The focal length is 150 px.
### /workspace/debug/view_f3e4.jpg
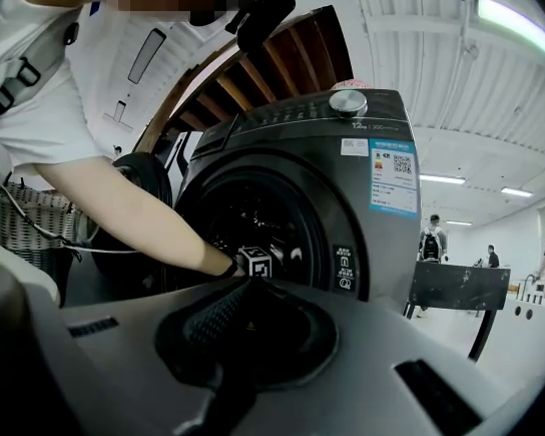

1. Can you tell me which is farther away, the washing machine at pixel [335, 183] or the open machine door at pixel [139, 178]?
The open machine door
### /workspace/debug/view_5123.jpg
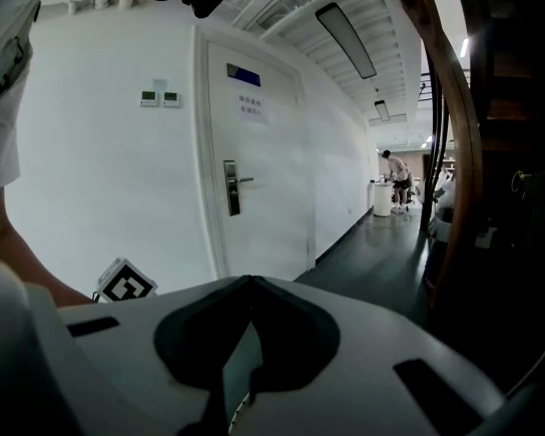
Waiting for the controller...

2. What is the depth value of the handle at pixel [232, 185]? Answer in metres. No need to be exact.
0.9 meters
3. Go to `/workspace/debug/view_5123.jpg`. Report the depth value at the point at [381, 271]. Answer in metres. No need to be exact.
1.5 meters
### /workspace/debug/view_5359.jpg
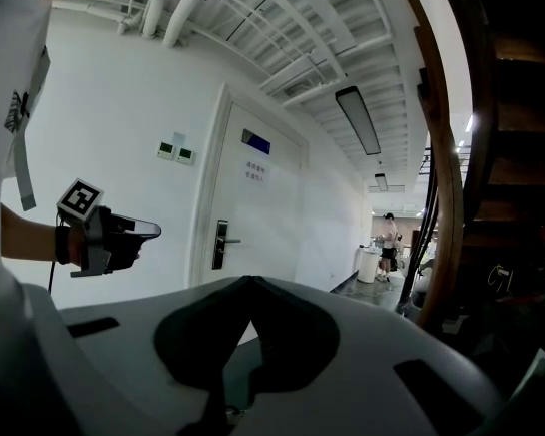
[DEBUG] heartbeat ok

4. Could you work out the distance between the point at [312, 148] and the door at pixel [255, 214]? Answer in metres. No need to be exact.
1.2 meters
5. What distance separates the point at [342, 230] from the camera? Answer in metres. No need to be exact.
2.6 meters
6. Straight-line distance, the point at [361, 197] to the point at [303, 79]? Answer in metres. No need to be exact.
3.2 meters
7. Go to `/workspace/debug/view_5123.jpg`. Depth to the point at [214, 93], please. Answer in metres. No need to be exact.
0.7 meters
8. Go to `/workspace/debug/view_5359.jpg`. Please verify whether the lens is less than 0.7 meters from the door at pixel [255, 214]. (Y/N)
N
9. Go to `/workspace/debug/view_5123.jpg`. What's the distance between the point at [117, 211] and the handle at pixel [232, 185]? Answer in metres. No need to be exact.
0.6 meters
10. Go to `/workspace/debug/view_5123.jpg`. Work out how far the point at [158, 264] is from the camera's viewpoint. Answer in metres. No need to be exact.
0.6 meters
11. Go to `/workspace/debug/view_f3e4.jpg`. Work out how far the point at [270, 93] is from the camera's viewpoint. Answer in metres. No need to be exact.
1.4 meters
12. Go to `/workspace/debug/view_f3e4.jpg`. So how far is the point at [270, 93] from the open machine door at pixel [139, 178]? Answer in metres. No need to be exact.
1.7 meters
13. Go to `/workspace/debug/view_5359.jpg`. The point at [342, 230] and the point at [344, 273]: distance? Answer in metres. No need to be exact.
1.0 meters
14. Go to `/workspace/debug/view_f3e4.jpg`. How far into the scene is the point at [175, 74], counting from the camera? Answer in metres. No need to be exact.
1.5 meters
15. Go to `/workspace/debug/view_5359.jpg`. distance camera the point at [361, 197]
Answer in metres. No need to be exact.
3.5 meters
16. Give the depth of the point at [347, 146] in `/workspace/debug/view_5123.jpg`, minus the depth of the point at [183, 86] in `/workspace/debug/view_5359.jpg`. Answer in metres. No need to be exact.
1.5 meters
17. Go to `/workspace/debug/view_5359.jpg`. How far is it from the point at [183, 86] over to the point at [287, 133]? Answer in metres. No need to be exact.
1.0 meters
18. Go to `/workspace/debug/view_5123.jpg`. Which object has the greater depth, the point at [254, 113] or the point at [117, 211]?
The point at [254, 113]
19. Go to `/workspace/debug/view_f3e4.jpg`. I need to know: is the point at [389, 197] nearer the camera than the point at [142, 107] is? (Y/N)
Y
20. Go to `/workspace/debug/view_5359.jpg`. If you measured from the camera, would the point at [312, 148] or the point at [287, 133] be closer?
The point at [287, 133]
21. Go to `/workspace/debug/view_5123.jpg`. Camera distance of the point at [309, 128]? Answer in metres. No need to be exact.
1.4 meters
